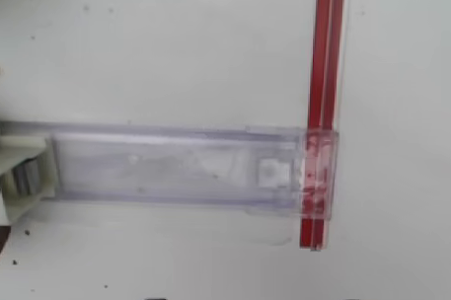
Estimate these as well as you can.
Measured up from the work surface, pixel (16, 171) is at 3 centimetres.
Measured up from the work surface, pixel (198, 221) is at 0 centimetres.
